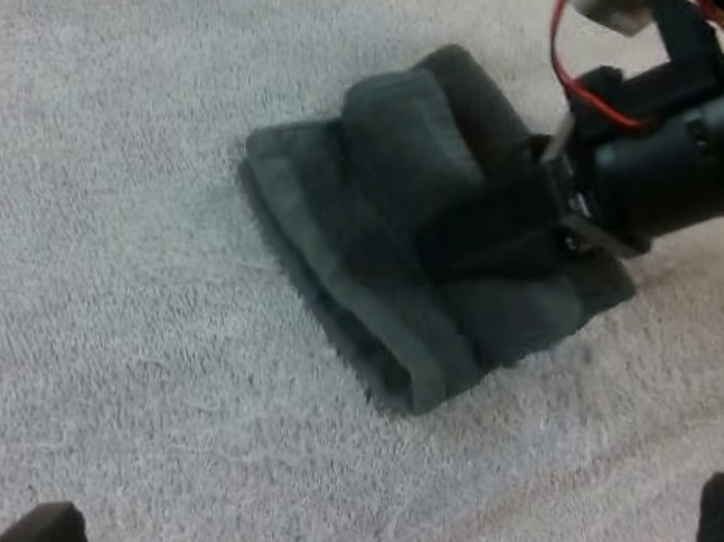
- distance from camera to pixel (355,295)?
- Estimated at 14.7 inches.
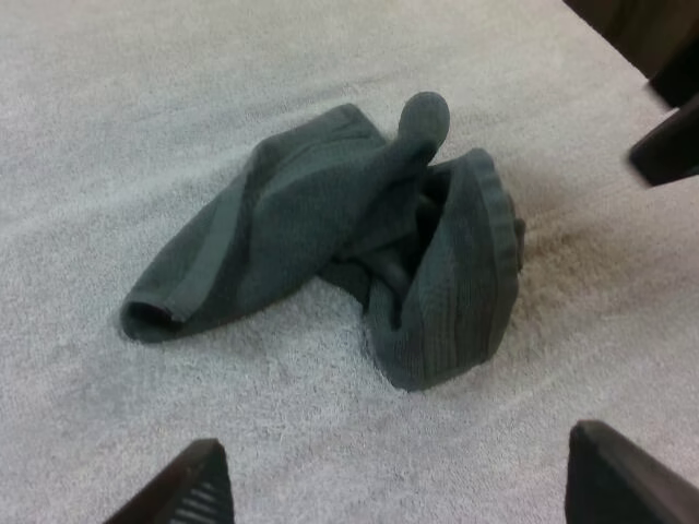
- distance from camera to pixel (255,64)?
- Estimated at 21.7 inches.
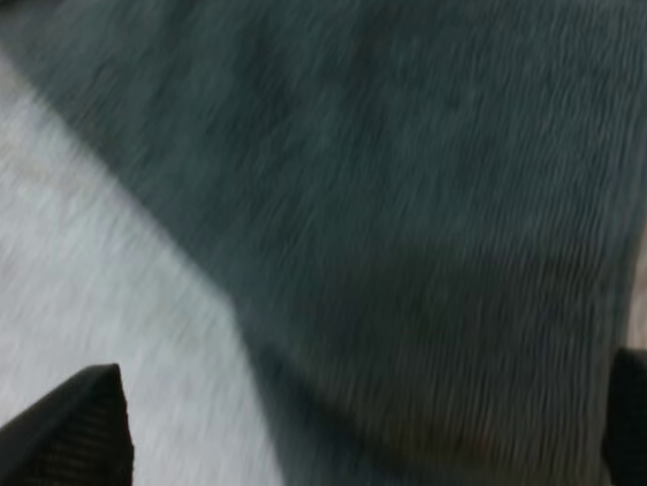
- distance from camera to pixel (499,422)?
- Estimated at 8.8 inches.
